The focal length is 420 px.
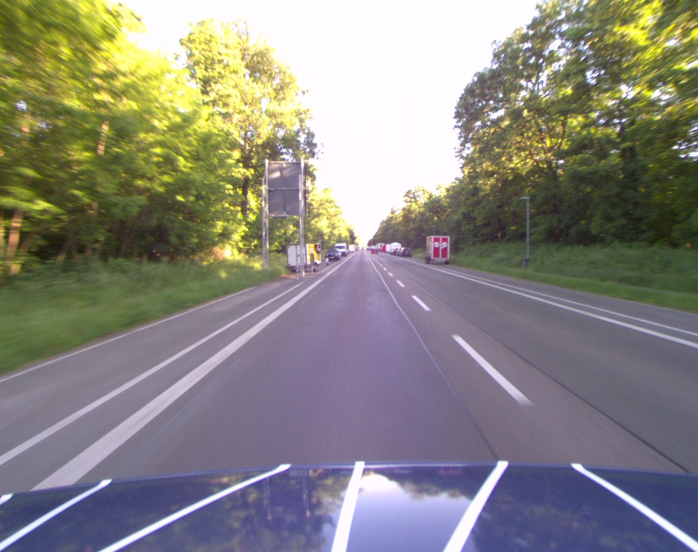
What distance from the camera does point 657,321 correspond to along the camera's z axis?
944 centimetres

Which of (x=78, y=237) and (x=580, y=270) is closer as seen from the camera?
(x=78, y=237)

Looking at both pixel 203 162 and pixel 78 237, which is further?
pixel 203 162

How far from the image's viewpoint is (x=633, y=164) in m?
26.9

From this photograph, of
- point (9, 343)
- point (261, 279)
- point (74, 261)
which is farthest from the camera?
point (261, 279)

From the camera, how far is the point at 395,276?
21.8m

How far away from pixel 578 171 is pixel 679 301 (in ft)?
60.9

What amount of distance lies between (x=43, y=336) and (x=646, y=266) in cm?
2220

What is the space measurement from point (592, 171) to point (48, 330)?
95.6 feet

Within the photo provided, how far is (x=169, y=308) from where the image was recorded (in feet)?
40.0

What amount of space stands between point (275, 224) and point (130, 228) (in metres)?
27.6

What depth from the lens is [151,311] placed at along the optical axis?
438 inches

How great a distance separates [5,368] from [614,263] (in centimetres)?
2350

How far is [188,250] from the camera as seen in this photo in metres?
28.2

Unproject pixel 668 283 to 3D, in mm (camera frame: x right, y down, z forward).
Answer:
(12510, 267, 16157)

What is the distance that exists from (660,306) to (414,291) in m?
7.18

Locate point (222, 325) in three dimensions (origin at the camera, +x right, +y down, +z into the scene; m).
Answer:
(-2.89, 1.10, 9.91)

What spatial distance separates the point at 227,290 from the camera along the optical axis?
16.3 meters

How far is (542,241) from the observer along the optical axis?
35721 millimetres

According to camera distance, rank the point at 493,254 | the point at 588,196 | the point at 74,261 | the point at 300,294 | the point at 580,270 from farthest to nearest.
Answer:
the point at 493,254 → the point at 588,196 → the point at 580,270 → the point at 74,261 → the point at 300,294

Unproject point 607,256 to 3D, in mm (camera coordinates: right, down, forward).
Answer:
(14749, -1148, 23565)

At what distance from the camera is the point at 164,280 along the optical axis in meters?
19.3
